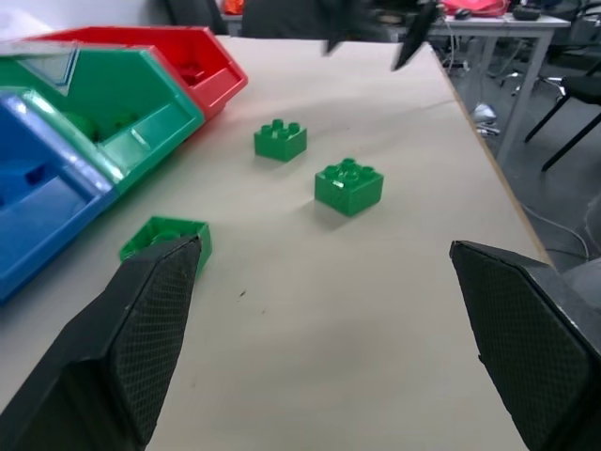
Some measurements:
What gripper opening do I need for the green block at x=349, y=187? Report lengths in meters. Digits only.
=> 0.041
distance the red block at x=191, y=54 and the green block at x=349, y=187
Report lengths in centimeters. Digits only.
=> 26.8
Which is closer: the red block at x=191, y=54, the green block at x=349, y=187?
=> green block
